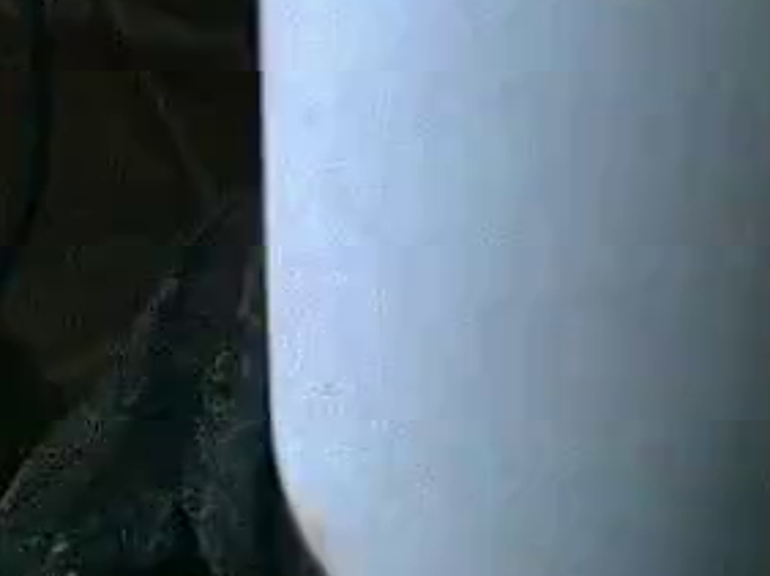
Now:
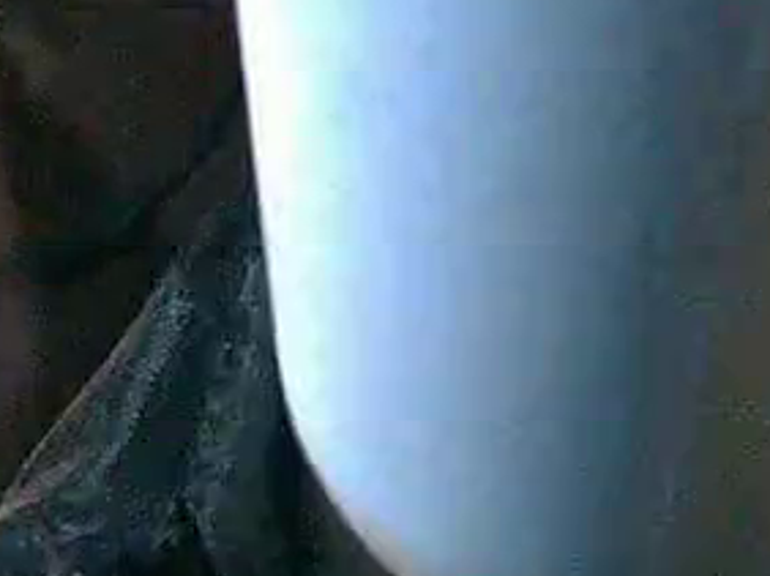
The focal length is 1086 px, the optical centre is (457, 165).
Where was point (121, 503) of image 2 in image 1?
on the gripper
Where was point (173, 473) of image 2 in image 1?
on the gripper
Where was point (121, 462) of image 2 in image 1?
on the gripper
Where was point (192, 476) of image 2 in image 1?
on the gripper
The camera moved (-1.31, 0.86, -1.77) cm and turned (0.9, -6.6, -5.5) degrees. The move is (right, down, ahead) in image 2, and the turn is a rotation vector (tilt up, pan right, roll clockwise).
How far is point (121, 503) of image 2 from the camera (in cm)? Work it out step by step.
Match in image 1: it moves with the camera, so can't triangulate
Depth: about 6.0 cm
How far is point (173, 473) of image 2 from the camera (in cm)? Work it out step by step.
Match in image 1: it moves with the camera, so can't triangulate
Depth: about 6.3 cm
